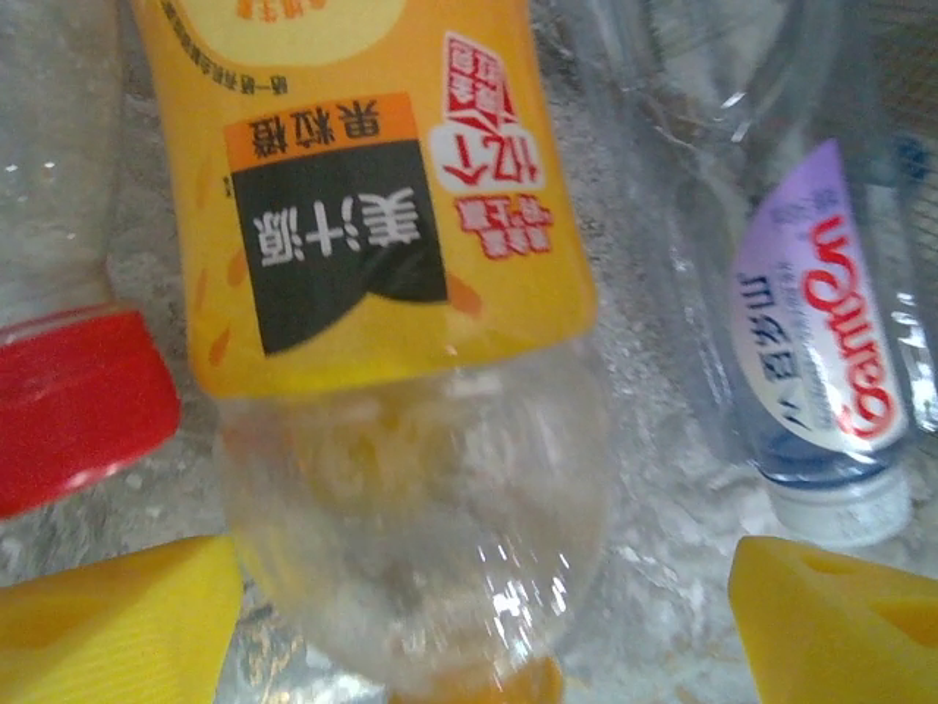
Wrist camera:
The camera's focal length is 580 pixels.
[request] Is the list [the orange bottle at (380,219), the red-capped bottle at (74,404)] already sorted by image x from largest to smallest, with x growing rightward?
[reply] yes
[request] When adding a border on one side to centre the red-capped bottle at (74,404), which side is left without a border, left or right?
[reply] right
